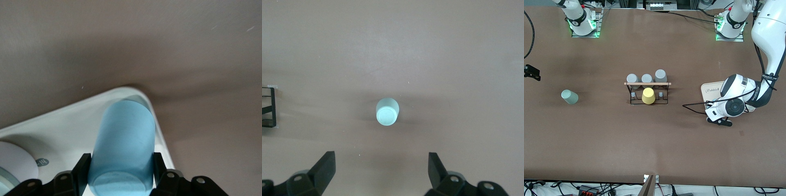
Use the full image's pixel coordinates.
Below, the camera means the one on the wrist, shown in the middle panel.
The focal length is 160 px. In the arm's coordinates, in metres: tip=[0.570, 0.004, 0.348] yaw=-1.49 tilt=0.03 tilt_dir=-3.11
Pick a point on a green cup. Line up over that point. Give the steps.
Green cup: pixel (387, 111)
Going straight down, the gripper lands at: (389, 106)
Gap right in the image ~ -0.004 m
Gap up in the image ~ -0.015 m
Image right, in the arm's axes = (cos(yaw), sin(yaw)) = (cos(-1.49), sin(-1.49)) = (0.081, -0.997)
Image up, in the arm's axes = (-sin(yaw), cos(yaw)) = (0.997, 0.081)
Move = gap right * image right + gap up * image up = -0.004 * (0.081, -0.997) + (-0.015) * (0.997, 0.081) = (-0.015, 0.003) m
Goal = tip + move = (0.570, 0.004) + (-0.015, 0.003) = (0.555, 0.007) m
Distance to move = sqrt((-0.015)**2 + 0.003**2) = 0.015 m
Already lined up (within 0.02 m)? 0.015 < 0.02, so yes
